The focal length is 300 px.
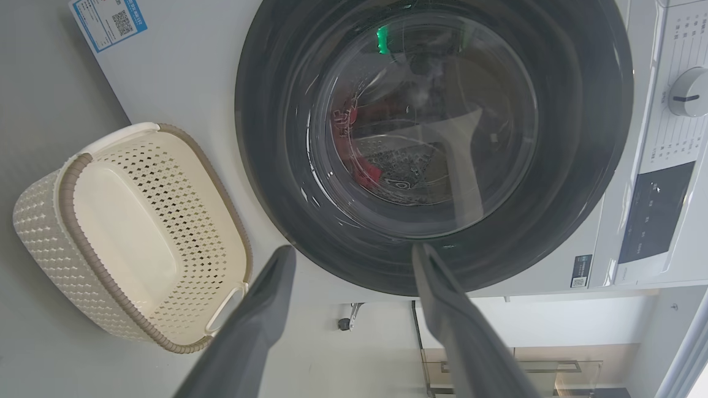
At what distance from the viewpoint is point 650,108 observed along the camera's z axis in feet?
1.100

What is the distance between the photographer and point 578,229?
0.414m

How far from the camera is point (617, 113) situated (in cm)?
31.1

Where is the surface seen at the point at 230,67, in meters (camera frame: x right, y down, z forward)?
(-0.153, -0.163, 0.376)

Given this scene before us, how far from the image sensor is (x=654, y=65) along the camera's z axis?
0.314m

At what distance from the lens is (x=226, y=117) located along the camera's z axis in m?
0.407

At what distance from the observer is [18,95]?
31.6cm

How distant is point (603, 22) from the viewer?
281 millimetres

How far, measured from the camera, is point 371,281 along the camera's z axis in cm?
43.8

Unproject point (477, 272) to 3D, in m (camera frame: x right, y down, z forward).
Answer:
(0.170, 0.101, 0.409)
